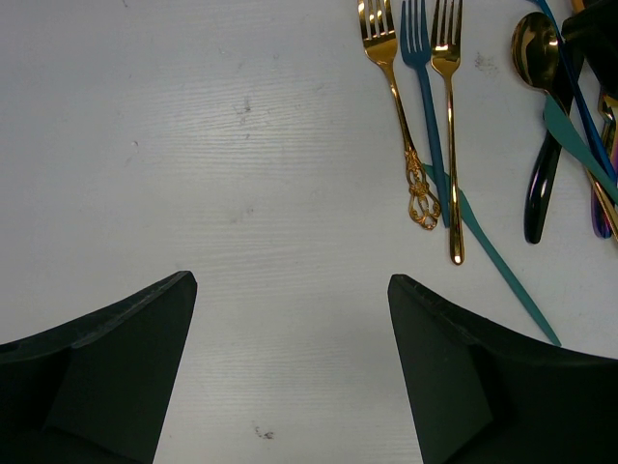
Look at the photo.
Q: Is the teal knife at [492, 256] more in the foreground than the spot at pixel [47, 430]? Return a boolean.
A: false
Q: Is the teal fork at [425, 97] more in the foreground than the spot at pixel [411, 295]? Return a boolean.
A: false
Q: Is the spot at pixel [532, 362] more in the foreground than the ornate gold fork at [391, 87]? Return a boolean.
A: true
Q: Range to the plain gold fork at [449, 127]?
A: 301 millimetres
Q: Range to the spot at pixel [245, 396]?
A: 319 millimetres
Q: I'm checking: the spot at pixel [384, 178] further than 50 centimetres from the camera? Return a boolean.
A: false
